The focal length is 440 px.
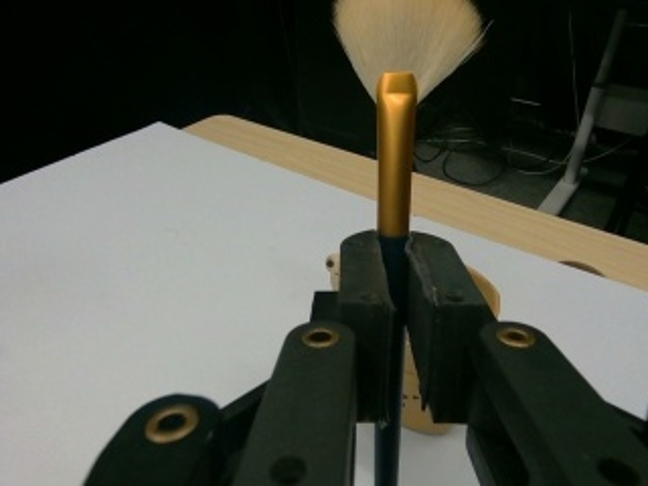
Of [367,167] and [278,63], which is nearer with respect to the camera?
[367,167]

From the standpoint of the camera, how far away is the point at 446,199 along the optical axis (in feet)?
1.51

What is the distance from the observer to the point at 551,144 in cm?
185.9

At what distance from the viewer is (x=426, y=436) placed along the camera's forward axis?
0.794 ft

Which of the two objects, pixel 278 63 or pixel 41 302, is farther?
pixel 278 63

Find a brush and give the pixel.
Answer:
[393, 152]

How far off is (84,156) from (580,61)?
1.74m

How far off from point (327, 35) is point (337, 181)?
1235 millimetres

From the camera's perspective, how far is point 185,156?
1.748 ft

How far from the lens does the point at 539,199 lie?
155.6 cm

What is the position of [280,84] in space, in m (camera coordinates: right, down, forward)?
(-0.163, -0.609, 1.700)

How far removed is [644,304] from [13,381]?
432mm

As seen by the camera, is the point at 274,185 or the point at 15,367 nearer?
the point at 15,367

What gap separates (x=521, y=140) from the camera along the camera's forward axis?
1.93 metres

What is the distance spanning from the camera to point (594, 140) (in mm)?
1621

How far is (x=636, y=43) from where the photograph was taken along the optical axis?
4.045ft

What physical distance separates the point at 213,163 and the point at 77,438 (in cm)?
32.7

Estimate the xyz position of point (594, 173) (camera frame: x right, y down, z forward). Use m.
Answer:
(1.059, -0.273, 1.643)
